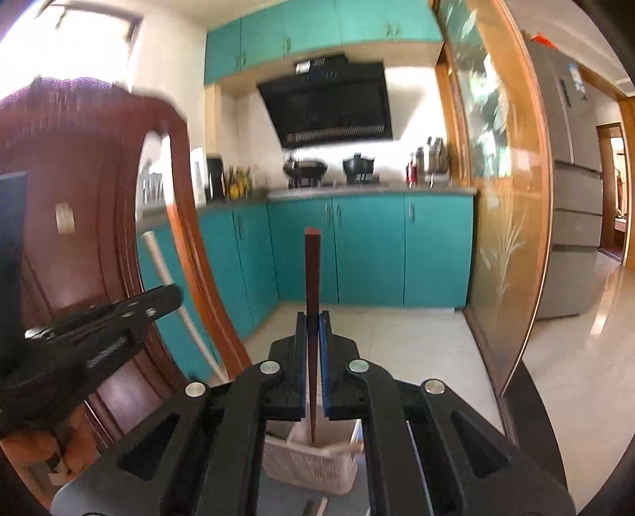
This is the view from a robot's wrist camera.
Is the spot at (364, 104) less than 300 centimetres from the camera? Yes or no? yes
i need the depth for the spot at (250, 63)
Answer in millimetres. 1313 millimetres
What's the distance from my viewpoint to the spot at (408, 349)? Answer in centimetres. 112.8 centimetres
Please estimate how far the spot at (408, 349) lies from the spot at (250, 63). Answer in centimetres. 210.2 centimetres
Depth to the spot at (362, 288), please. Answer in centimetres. 149.7 centimetres
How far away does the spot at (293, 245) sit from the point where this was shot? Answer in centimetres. 154.8 centimetres
